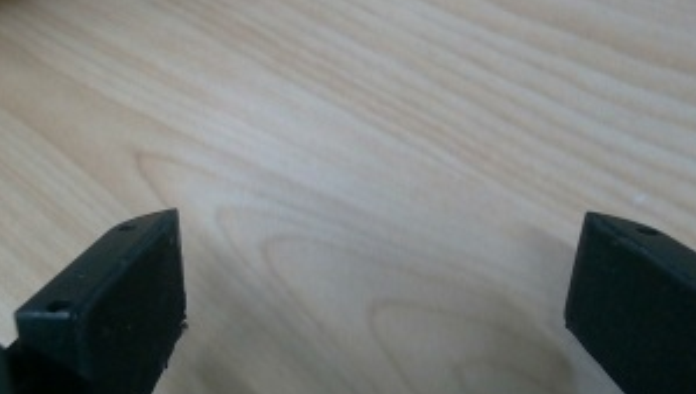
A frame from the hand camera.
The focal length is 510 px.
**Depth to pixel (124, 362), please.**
Around 7.0cm.

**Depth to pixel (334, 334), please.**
Around 10.8cm.

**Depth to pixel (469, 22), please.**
Around 16.5cm.

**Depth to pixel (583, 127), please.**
Around 14.0cm.

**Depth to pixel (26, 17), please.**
Around 16.9cm.

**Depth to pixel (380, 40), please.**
Around 16.1cm.

